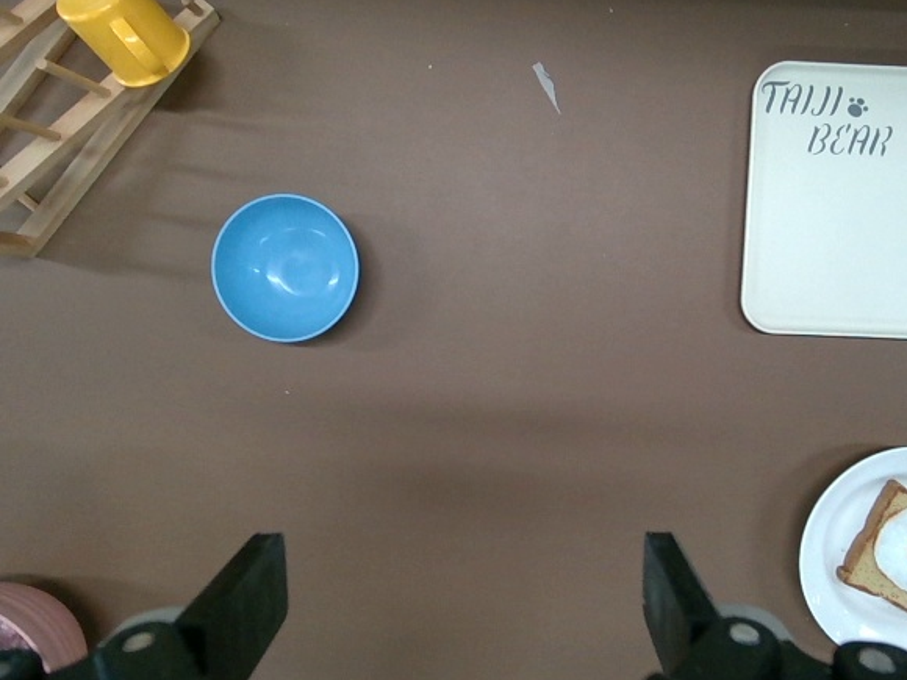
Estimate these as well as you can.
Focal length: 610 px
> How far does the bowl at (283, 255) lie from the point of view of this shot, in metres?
0.584 metres or so.
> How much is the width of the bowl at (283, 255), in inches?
Close to 5.2 inches.
